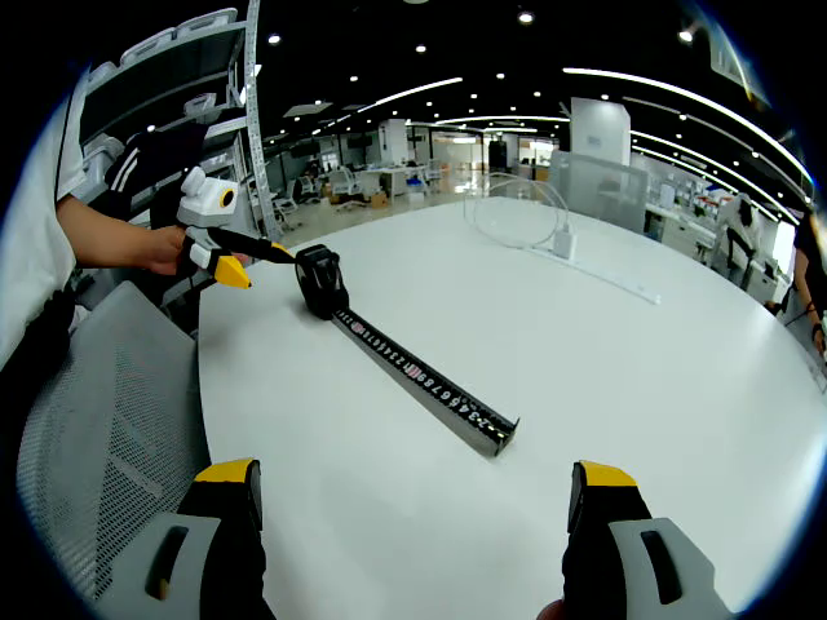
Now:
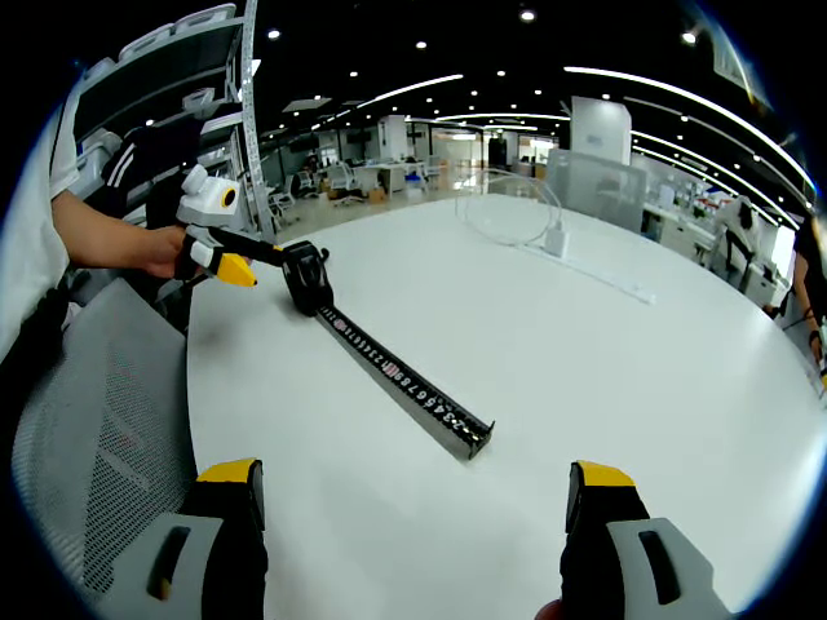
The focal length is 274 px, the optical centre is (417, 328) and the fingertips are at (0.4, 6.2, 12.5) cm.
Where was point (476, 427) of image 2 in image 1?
[502, 425]
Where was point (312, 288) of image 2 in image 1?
[327, 291]
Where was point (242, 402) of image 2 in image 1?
[247, 403]
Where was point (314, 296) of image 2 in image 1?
[329, 299]
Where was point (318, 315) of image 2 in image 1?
[334, 319]
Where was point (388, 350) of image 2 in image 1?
[409, 352]
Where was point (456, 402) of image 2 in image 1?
[481, 401]
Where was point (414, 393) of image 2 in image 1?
[438, 393]
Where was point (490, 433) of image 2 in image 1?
[514, 430]
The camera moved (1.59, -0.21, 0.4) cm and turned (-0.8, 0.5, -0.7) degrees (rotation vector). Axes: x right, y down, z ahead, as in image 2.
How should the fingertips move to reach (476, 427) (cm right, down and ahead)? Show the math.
In image 1: (502, 425)
Lens distortion: too large to triangulate
Depth: about 17.9 cm
Right of the camera: about 4.1 cm
Down from the camera: about 6.9 cm
Offset = (right, down, depth) - fingertips = (4.1, 6.9, 17.9) - (0.4, 6.2, 12.5) = (3.7, 0.7, 5.4) cm
Between the fingers? no
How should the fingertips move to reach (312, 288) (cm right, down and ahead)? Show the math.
In image 1: (327, 291)
Lens distortion: too large to triangulate
Depth: about 31.7 cm
Right of the camera: about -13.0 cm
Down from the camera: about -4.9 cm
Offset = (right, down, depth) - fingertips = (-13.0, -4.9, 31.7) - (0.4, 6.2, 12.5) = (-13.4, -11.1, 19.2) cm
Between the fingers? no
